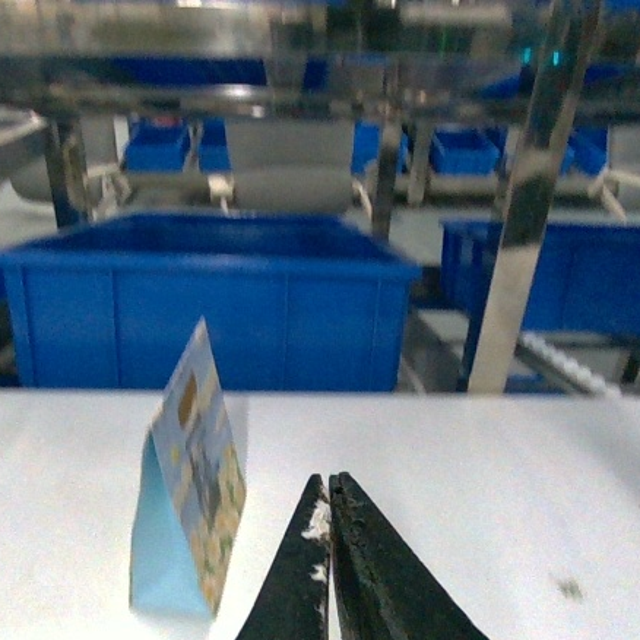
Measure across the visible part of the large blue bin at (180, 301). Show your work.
Actual span ≈ 43.6 cm
Opposite edges: (8, 299), (406, 305)
Apparent span = √((406 − 8)² + (305 − 299)²) = 398 px
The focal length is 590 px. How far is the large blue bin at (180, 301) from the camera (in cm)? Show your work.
Depth = focal length × actual span ÷ apparent span = 590 × 43.6 ÷ 398 = 64.6 cm
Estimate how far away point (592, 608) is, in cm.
39.6
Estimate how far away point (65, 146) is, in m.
1.150
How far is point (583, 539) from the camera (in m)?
0.449
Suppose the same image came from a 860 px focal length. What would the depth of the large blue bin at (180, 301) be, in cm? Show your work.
Depth = focal length × actual span ÷ apparent span = 860 × 43.6 ÷ 398 = 94.2 cm
